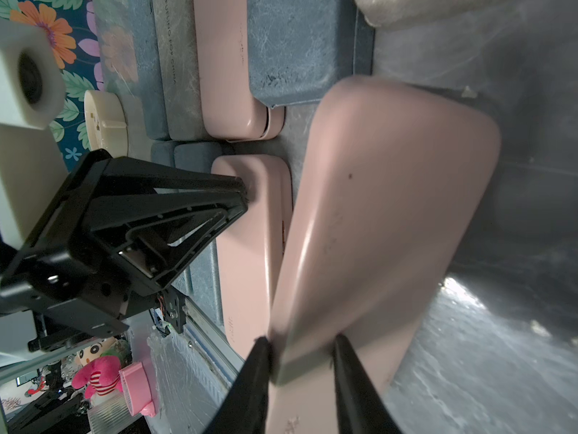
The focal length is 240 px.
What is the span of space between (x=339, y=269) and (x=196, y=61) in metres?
0.189

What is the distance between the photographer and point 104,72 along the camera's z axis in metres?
0.488

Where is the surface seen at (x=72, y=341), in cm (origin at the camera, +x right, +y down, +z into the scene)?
(-12.0, 6.4, 13.7)

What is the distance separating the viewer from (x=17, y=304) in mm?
111

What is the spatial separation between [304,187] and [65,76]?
70.8 cm

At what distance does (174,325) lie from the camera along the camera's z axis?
39.8cm

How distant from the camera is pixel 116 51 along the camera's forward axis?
0.414 m

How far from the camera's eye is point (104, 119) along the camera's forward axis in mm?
413

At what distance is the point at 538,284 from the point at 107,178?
0.218 metres

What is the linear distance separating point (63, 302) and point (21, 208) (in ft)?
0.148

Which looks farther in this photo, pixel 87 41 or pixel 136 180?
pixel 87 41

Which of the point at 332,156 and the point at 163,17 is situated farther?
the point at 163,17

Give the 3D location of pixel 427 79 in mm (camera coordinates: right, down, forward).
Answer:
(65, -60, 112)

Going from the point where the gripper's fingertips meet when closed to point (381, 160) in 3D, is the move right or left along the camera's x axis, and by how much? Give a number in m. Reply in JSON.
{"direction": "right", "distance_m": 0.025}

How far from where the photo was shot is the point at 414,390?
14.2 centimetres

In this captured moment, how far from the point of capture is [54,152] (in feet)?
0.439

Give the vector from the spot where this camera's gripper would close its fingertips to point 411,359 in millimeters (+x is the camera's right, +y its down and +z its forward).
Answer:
(68, 27, 44)

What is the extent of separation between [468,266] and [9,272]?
20.8cm

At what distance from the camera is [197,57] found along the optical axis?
0.187 m

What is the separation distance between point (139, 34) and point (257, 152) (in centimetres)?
18.3

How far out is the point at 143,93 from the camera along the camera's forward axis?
0.267 m

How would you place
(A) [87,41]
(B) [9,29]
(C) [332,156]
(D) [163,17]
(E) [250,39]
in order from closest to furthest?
1. (C) [332,156]
2. (B) [9,29]
3. (E) [250,39]
4. (D) [163,17]
5. (A) [87,41]

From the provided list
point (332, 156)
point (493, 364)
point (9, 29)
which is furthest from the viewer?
point (493, 364)

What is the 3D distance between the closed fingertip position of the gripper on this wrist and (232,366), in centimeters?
24.8

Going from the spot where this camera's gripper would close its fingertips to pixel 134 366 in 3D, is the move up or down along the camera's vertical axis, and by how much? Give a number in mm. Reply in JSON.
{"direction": "down", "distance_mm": 332}

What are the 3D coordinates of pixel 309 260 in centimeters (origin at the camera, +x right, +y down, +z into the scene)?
(0.7, 1.3, 7.5)
